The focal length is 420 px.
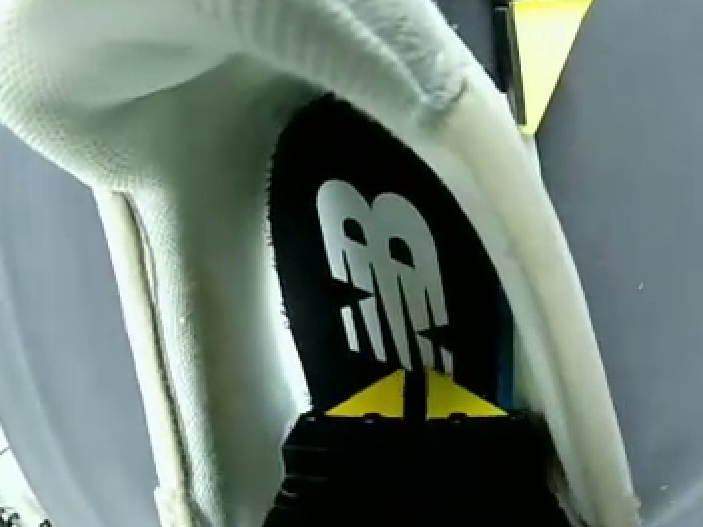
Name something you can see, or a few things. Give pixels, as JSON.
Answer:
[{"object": "insole", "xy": [384, 254]}]

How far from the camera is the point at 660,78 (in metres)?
0.099

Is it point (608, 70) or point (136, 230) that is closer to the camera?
point (608, 70)

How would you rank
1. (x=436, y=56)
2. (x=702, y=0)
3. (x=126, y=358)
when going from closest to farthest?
(x=436, y=56), (x=702, y=0), (x=126, y=358)

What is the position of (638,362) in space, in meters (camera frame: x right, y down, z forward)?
(0.095, 0.037, 0.116)

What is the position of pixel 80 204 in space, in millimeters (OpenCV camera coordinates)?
(-137, -24, 177)

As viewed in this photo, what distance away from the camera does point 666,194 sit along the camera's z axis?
0.344ft

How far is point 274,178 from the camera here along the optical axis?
0.405 ft

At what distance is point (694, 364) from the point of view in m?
0.109

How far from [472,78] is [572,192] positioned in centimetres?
7.4

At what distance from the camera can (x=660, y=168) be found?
10.4 cm

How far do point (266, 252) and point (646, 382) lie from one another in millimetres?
136

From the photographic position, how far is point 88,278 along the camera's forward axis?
18.2 centimetres

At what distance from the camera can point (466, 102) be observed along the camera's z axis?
0.060 metres

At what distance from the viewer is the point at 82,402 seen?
8.00 inches

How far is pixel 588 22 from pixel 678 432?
0.503 ft

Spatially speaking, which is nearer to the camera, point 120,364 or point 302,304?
point 302,304
